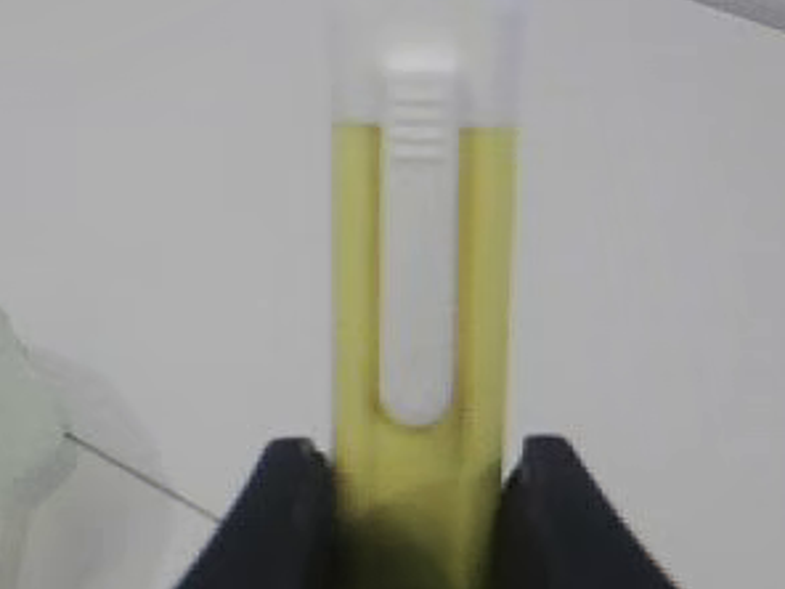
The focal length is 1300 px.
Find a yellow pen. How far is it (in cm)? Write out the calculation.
Position in the image: (425, 30)
Opposite edges: (335, 425), (502, 425)
Size in the image = 502 - 335 = 167 px
Real size: about 1.4 cm
Depth = focal length * real size / size in the image = 1300 * 1.4 / 167 = 10.9 cm
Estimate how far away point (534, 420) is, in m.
0.565
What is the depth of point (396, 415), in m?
0.105
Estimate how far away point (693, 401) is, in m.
0.590
